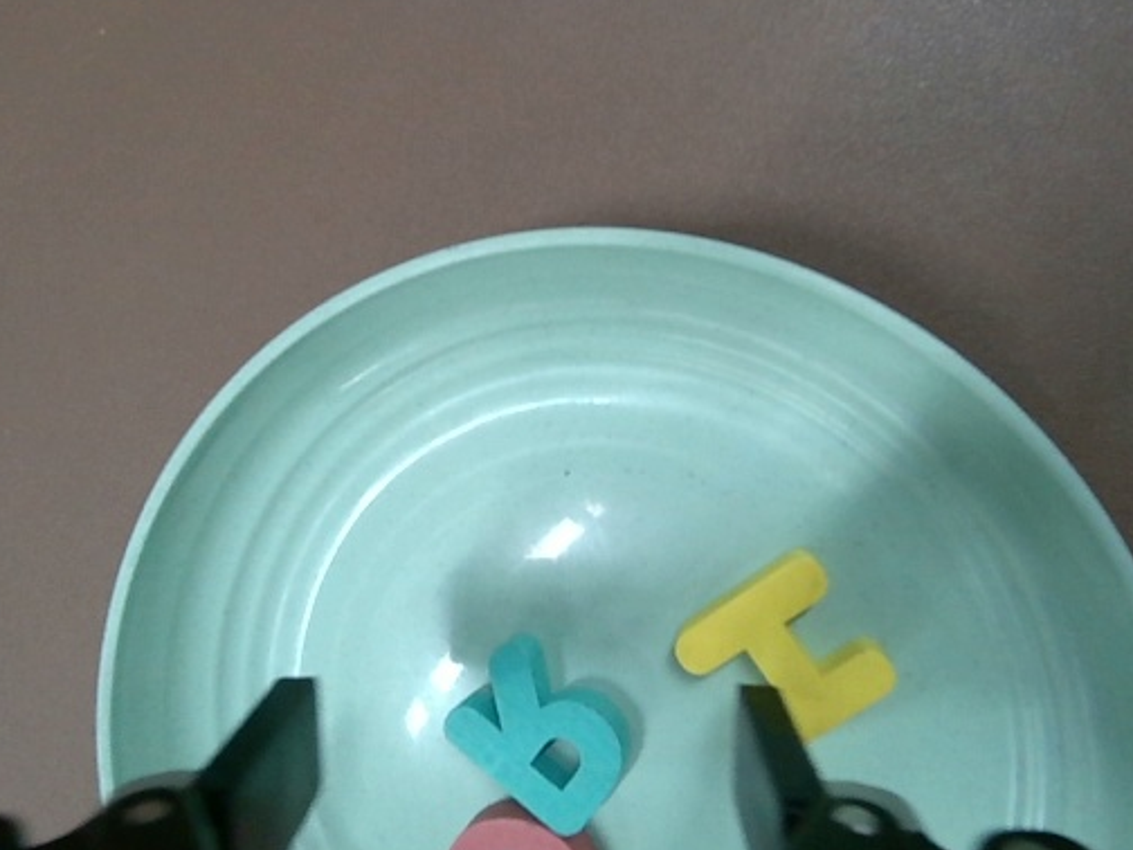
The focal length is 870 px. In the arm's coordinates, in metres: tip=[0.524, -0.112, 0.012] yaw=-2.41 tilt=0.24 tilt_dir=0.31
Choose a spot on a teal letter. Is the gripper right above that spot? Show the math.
Teal letter: pixel (542, 734)
Where the gripper would land: (540, 725)
Error right in the picture ≈ 0.001 m
Error up in the picture ≈ -0.002 m
Picture right, in the arm's axes = (cos(yaw), sin(yaw)) = (cos(-2.41), sin(-2.41)) = (-0.744, -0.668)
Picture up, in the arm's axes = (-sin(yaw), cos(yaw)) = (0.668, -0.744)
Move = error right · picture right + error up · picture up = 0.001 · (-0.744, -0.668) + (-0.002) · (0.668, -0.744) = (-0.002, 0.001) m
Goal = tip + move = (0.524, -0.112) + (-0.002, 0.001) = (0.522, -0.111) m
Distance to move = √((-0.002)² + 0.001²) = 0.002 m
Lined up (within 0.02 m)? 0.002 < 0.02, so yes
